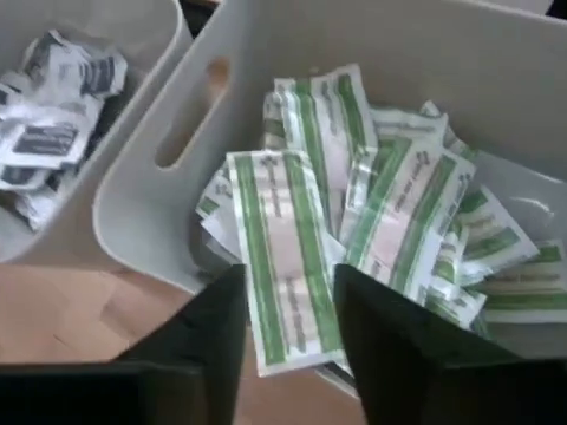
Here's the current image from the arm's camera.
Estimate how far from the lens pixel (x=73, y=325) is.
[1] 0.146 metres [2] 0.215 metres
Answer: [2] 0.215 metres
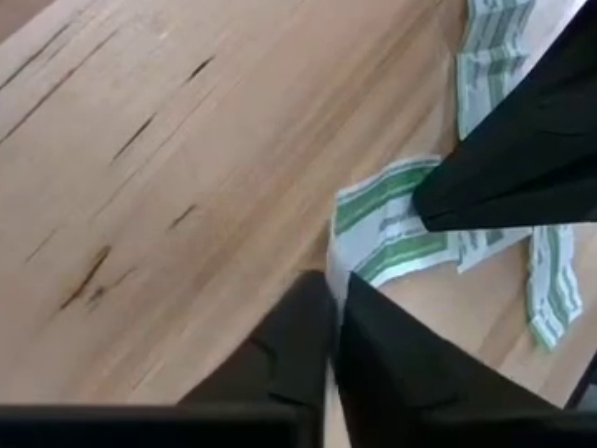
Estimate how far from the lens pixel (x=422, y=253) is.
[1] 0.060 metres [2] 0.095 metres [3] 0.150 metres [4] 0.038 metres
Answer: [3] 0.150 metres
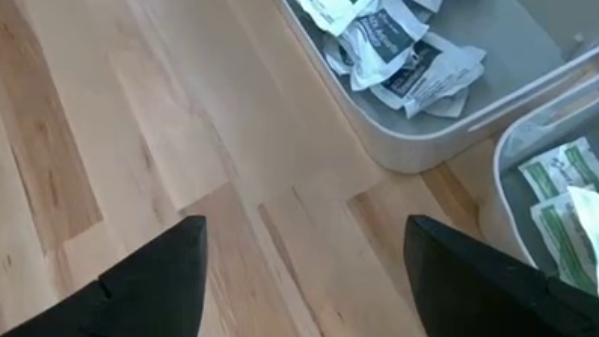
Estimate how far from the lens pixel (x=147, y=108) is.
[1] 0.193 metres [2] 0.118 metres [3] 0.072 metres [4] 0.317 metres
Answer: [4] 0.317 metres
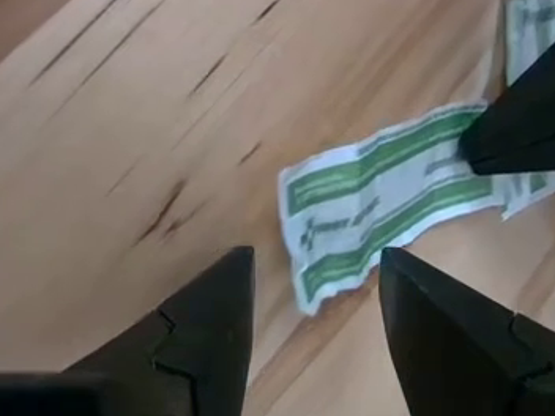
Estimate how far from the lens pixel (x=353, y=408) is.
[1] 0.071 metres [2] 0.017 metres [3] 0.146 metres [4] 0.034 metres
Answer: [3] 0.146 metres
